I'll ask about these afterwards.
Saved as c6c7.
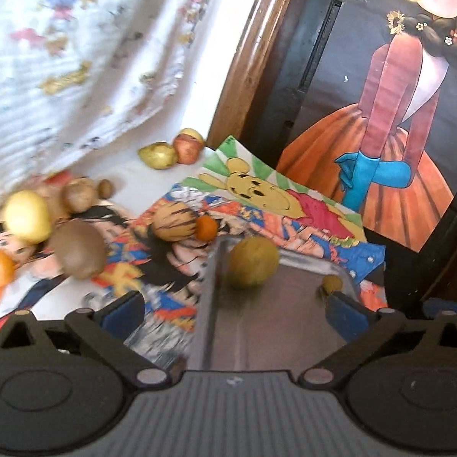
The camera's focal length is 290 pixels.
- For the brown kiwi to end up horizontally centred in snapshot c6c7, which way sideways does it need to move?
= right
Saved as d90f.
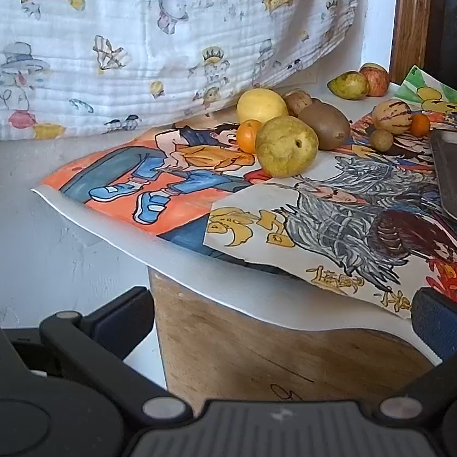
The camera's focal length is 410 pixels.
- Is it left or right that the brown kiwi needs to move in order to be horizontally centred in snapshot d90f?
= left
